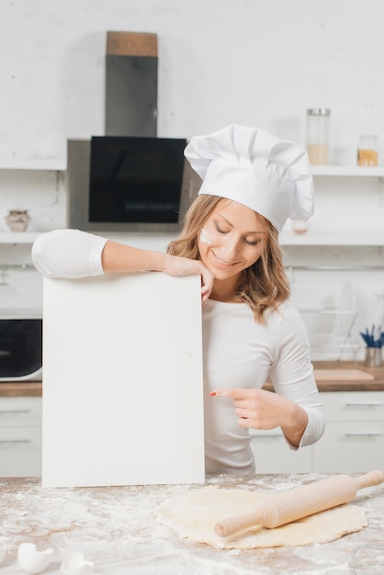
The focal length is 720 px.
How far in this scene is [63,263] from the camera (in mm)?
1336

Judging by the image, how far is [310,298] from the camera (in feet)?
11.1

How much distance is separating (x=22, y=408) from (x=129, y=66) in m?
1.46

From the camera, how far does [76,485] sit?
1.35m

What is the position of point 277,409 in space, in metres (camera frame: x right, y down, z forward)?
(0.17, 0.24, 1.41)

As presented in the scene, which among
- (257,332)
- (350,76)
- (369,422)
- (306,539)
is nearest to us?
(306,539)

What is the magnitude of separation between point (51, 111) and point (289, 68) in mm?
1101

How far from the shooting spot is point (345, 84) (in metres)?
3.33

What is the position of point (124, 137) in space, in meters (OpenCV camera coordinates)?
(-0.28, -0.61, 2.92)

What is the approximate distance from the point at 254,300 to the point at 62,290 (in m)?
0.44

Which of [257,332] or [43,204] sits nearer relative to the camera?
[257,332]

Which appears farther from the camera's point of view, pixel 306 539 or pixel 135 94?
pixel 135 94

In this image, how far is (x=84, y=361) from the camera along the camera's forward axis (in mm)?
1375

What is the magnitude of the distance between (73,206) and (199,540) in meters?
2.20

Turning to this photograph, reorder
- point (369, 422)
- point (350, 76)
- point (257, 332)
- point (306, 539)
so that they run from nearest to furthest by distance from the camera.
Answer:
1. point (306, 539)
2. point (257, 332)
3. point (369, 422)
4. point (350, 76)

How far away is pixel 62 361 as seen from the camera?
1371 millimetres

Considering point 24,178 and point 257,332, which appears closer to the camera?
point 257,332

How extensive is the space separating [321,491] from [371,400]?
5.51 feet

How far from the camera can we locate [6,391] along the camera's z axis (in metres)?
2.63

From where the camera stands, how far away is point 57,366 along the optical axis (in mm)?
1370

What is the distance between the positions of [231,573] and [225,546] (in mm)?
77

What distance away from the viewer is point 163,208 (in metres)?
3.10

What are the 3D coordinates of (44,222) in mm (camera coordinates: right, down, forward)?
(-661, -290, 3207)
